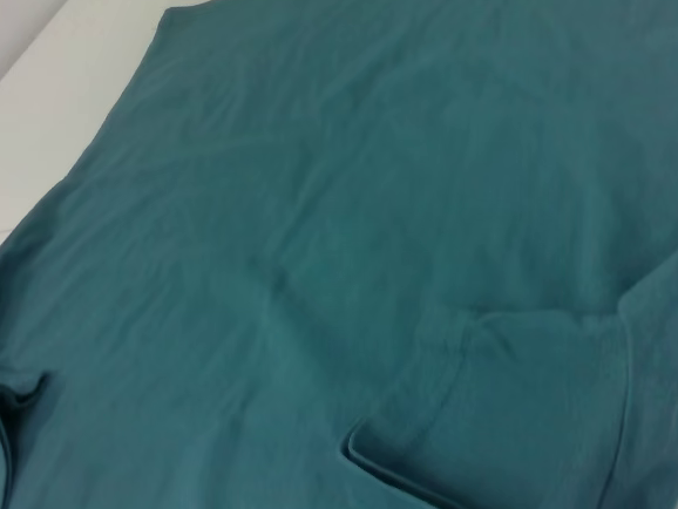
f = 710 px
[request] Give me the depth of the surface at 541,382.
[reply] approximately 10 in
[request] Say which is more distant from the camera: the surface at 456,358 or the surface at 243,399.
[reply] the surface at 243,399
[request] Judging by depth only, is the surface at 66,17 nearer to the viewer than the surface at 589,468? Yes or no?
[reply] no
[request] What's the distance to the surface at 15,337 from the camera position?
[reply] approximately 18 in
[request] Find the distance between the surface at 366,414 and the camera.
[reply] approximately 11 in
[request] Now find how far the surface at 456,358 is from the surface at 15,337.
[reply] approximately 12 in
[request] Give me the direct distance from the surface at 589,468 to the surface at 66,17.
[reply] approximately 36 in
